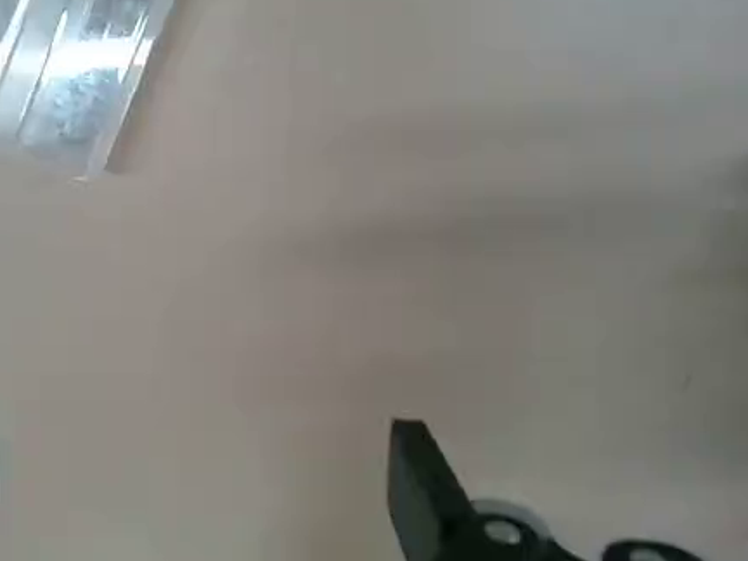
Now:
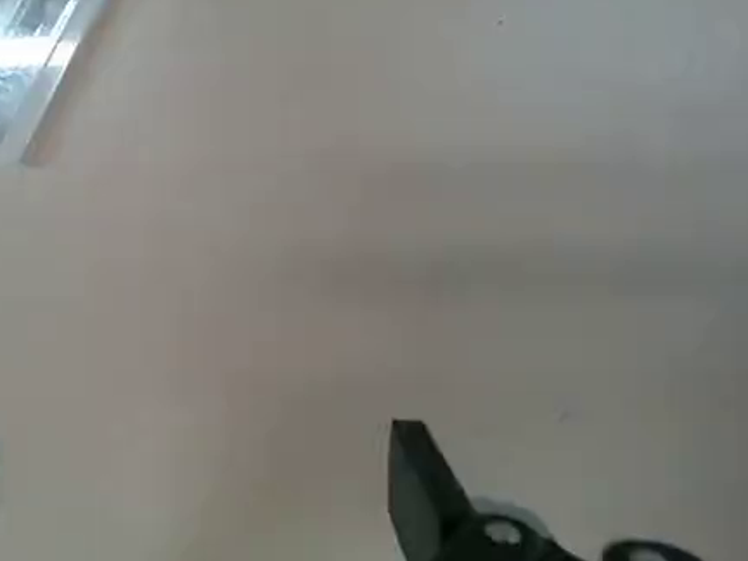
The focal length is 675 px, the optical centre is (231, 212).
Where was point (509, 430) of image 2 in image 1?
[639, 397]
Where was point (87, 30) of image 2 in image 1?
[162, 27]
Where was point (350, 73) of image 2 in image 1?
[442, 42]
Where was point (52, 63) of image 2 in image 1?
[134, 65]
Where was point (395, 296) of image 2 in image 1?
[508, 269]
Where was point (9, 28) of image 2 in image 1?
[88, 34]
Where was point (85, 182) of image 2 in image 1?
[179, 183]
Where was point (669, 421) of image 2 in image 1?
out of view
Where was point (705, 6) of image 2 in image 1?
out of view
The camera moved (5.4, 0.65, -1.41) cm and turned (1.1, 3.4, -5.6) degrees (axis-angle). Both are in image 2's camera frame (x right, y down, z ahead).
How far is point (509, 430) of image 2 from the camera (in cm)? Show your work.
Same point in image 1: (639, 397)
Lens distortion: small
With the camera's turn undone = (639, 397) rotated by (-1.1, -3.4, 5.6) degrees = (569, 441)
Shift in x = 569 - 509 = 60 px
Pixels from centre = 569 - 231 = 338 px
Depth = (focal length × move right - pixels from centre × move ahead) / shift = (675 × 5.4 - 338 × (-1.41)) / 60 = (3645 - (-476.58)) / 60 = 4121.58 / 60 = 68.7 cm
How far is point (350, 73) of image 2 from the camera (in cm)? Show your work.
Same point in image 1: (442, 42)
Lens distortion: small
With the camera's turn undone = (442, 42) rotated by (-1.1, -3.4, 5.6) degrees = (413, 77)
Shift in x = 413 - 350 = 63 px
Pixels from centre = 413 - 231 = 182 px
Depth = (focal length × move right - pixels from centre × move ahead) / shift = (675 × 5.4 - 182 × (-1.41)) / 63 = (3645 - (-256.62)) / 63 = 3901.62 / 63 = 61.9 cm
